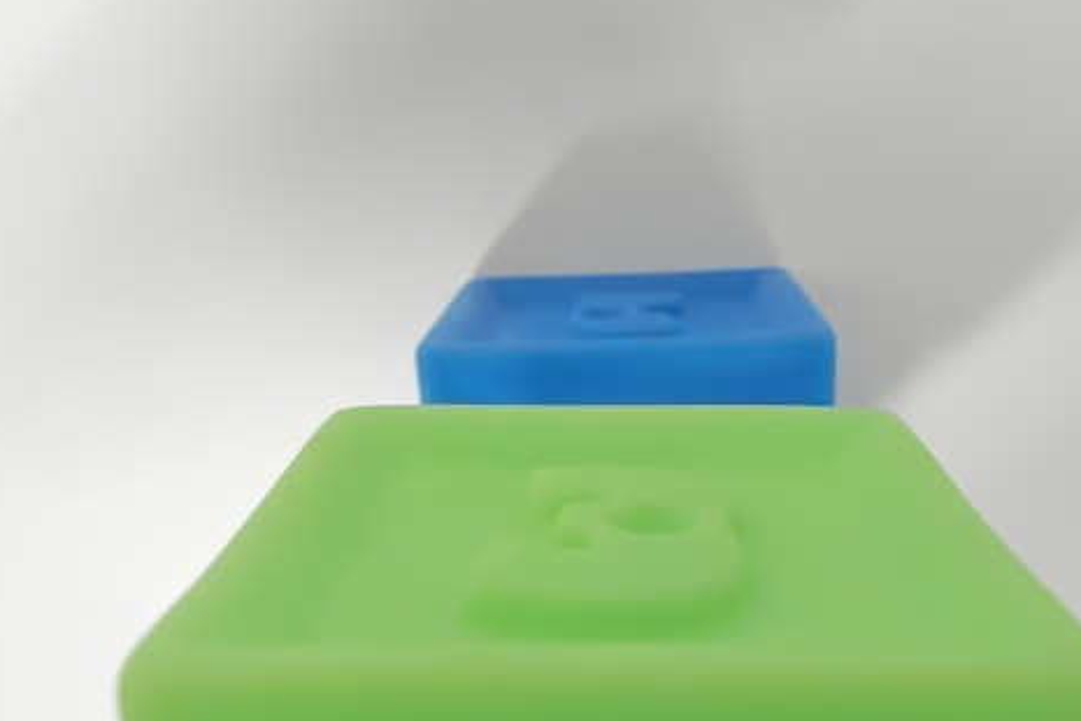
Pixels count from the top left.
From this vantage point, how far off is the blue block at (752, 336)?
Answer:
15.1 centimetres
